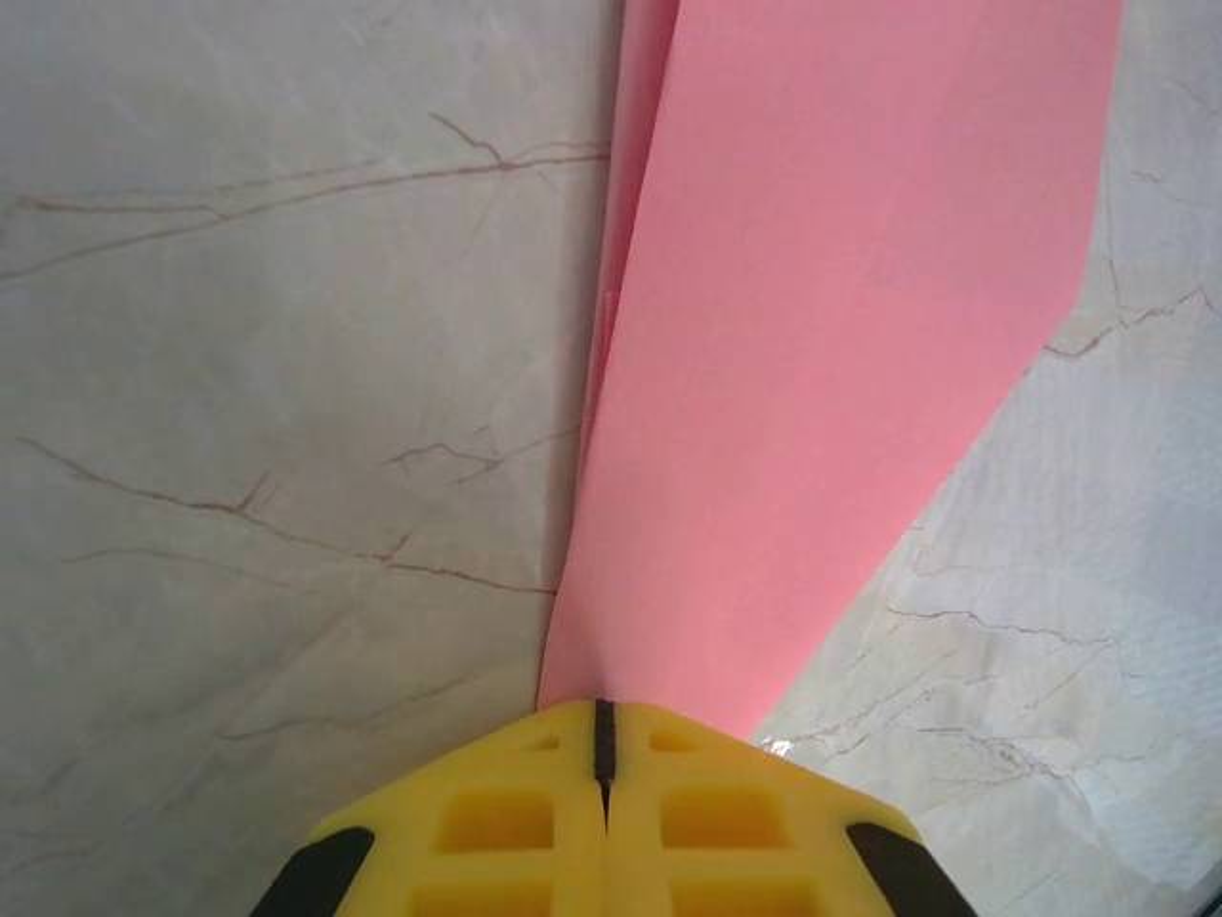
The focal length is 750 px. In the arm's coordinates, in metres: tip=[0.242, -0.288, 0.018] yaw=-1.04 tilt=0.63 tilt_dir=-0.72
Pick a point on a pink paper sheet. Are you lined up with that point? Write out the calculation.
Pink paper sheet: pixel (867, 201)
Spot straight below the gripper: (593, 733)
Gap right in the image ≈ 0.043 m
Gap up in the image ≈ 0.065 m
Image right, in the arm's axes = (cos(yaw), sin(yaw)) = (cos(-1.04), sin(-1.04)) = (0.506, -0.862)
Image up, in the arm's axes = (-sin(yaw), cos(yaw)) = (0.862, 0.506)
Move = gap right × image right + gap up × image up = 0.043 × (0.506, -0.862) + 0.065 × (0.862, 0.506) = (0.078, -0.004) m
Goal = tip + move = (0.242, -0.288) + (0.078, -0.004) = (0.320, -0.292) m
Distance to move = √(0.078² + (-0.004)²) = 0.078 m
Lined up (within 0.02 m)? 0.078 ≥ 0.02, so no
